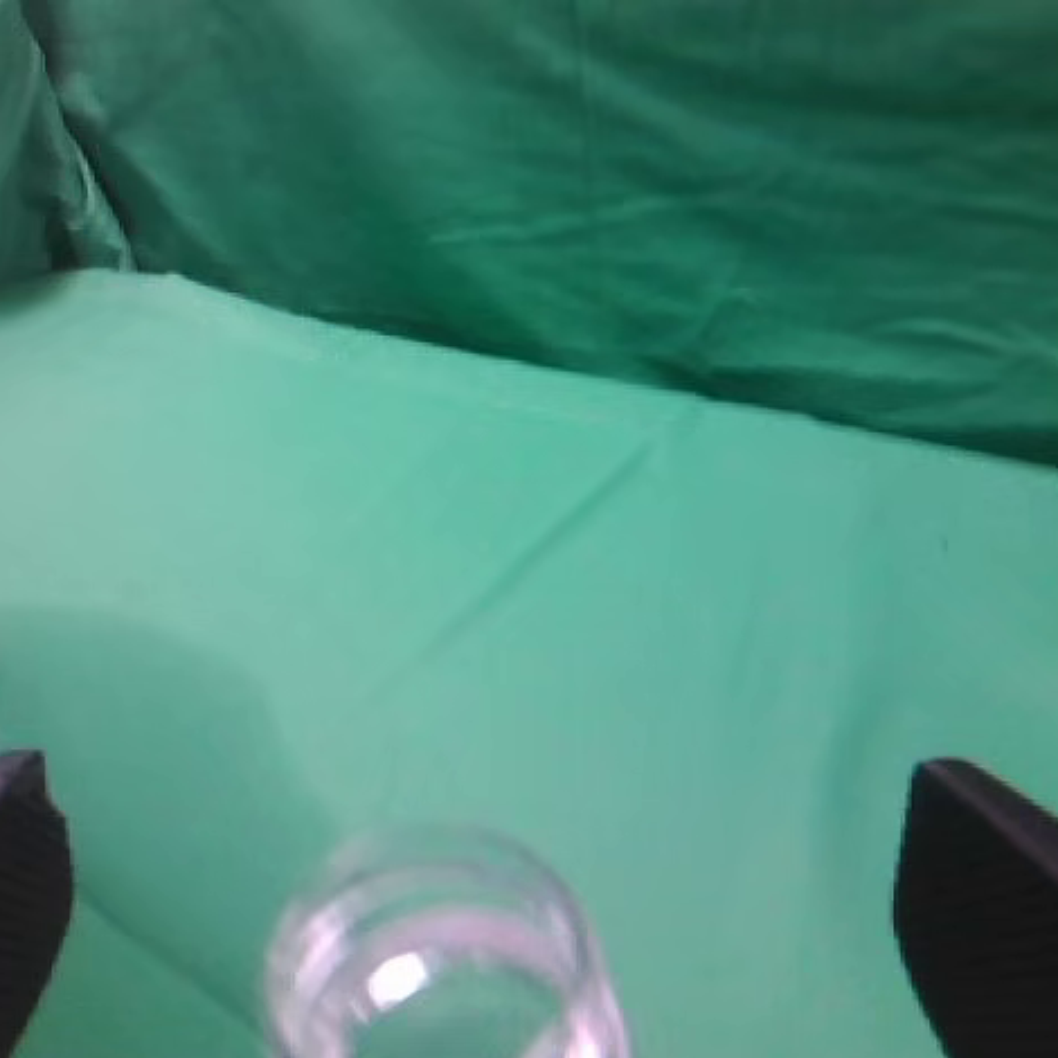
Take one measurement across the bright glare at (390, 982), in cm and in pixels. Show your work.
True span ~ 1.6 cm
Opposite edges: (369, 993), (423, 966)
Apparent span = sqrt((423 - 369)**2 + (993 - 966)**2) = 60 px
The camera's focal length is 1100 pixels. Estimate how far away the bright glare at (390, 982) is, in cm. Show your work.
Distance from the camera = focal length * true span / apparent span = 1100 * 1.6 / 60 = 29.3 cm
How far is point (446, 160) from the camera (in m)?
0.61
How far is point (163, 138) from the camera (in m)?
0.77
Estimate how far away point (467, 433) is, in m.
0.56
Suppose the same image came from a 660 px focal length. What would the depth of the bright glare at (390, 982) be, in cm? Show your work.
Distance from the camera = focal length * true span / apparent span = 660 * 1.6 / 60 = 17.6 cm
